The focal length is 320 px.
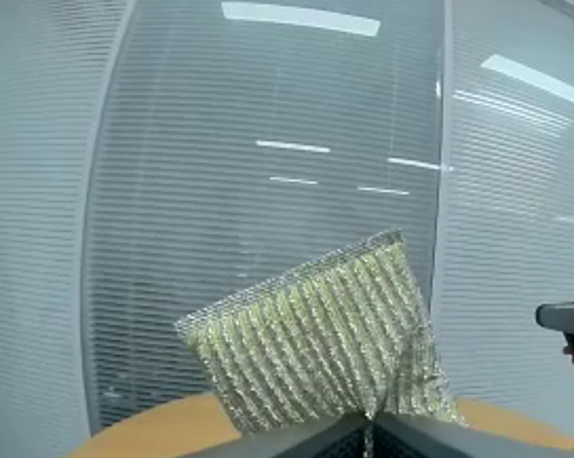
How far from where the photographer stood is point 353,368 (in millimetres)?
107

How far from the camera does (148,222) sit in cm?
98.6

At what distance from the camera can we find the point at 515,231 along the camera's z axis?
93.3 cm

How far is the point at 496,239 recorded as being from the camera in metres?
0.93

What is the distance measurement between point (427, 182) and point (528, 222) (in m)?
0.43

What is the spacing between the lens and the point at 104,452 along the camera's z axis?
0.49m

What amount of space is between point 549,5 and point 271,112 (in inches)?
55.39

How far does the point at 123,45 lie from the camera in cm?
103.1

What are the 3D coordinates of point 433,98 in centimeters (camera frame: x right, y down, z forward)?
(48.2, -46.3, 98.0)

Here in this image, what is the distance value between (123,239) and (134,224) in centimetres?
5.7

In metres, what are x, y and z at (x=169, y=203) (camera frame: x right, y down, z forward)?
(-0.359, -0.079, 0.987)

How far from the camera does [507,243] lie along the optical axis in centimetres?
93.1

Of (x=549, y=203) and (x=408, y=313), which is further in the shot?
(x=549, y=203)

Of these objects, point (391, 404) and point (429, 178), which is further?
point (429, 178)

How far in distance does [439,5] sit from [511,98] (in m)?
0.46

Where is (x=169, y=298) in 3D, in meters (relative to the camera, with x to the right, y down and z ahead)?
(-0.362, 0.206, 0.967)

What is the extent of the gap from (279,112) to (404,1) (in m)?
0.66

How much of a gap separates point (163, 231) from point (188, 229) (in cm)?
8.1

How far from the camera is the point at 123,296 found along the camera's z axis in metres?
0.97

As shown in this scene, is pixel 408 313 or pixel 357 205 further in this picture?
pixel 357 205

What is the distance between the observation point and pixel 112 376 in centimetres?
96.0
